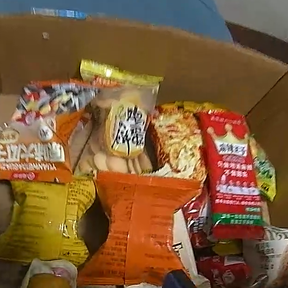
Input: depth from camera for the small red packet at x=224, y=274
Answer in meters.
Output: About 0.221 m
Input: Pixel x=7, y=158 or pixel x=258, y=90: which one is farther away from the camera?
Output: Pixel x=258, y=90
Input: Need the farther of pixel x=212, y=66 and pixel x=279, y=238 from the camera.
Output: Pixel x=212, y=66
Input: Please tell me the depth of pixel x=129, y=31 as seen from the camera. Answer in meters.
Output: About 0.241 m
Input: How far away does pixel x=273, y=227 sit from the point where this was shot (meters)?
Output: About 0.267 m
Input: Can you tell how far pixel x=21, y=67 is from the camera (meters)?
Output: About 0.246 m
